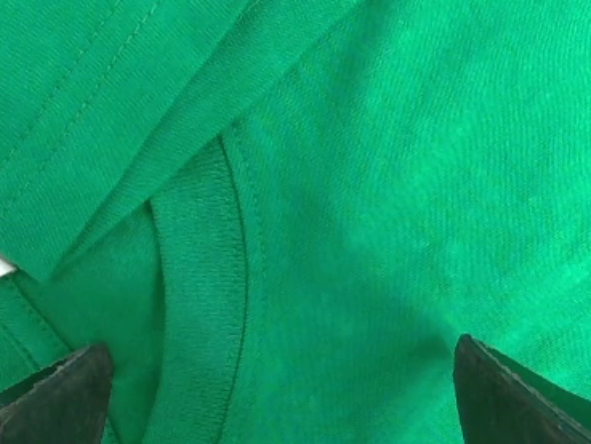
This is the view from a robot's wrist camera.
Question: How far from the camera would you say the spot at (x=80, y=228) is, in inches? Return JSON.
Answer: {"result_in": 5.2}

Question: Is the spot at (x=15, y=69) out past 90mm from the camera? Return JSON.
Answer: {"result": true}

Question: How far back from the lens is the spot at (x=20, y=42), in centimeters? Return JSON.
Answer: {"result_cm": 12.8}

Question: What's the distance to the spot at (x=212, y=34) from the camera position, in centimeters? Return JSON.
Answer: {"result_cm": 12.9}

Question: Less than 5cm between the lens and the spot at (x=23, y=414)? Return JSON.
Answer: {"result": false}

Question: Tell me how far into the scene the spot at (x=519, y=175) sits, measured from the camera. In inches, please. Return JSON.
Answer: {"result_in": 5.7}

